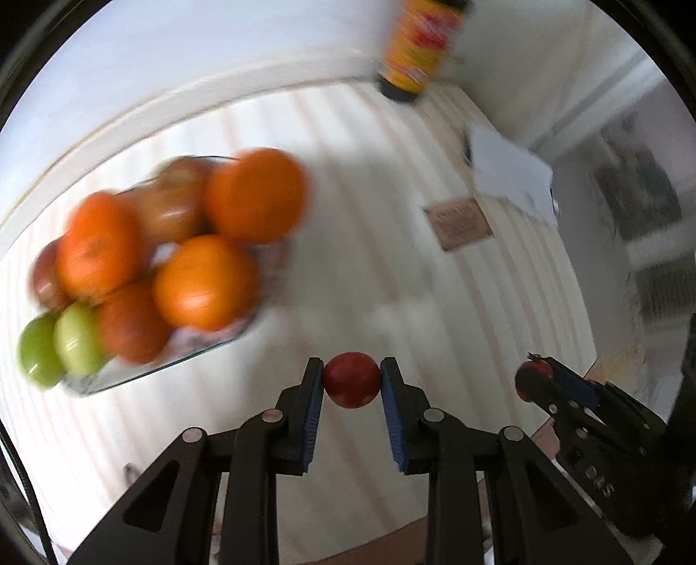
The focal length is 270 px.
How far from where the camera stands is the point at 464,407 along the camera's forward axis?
22.0 cm

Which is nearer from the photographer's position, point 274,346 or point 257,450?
point 257,450

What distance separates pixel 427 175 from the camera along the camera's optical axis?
0.255 metres

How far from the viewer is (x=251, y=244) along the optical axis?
0.159 m

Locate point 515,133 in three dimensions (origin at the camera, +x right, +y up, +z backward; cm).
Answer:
(25.5, 24.8, -29.4)

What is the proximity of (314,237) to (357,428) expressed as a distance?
0.164 m

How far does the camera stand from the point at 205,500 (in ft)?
0.157

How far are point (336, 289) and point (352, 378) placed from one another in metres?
0.116

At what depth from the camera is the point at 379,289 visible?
22.4 cm

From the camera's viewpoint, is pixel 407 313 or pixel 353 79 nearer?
pixel 407 313

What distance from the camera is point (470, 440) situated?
0.062m

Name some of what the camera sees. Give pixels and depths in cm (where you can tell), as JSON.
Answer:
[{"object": "small red tomato", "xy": [351, 380], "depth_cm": 10.8}, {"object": "glass fruit bowl", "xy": [190, 343]}]

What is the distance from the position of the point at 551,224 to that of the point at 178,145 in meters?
0.475

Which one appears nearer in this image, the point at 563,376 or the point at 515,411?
the point at 563,376

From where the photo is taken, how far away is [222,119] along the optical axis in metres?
0.225

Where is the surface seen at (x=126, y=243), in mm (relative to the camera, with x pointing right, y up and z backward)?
(-145, 34, -127)

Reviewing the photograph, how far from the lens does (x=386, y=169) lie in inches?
9.72
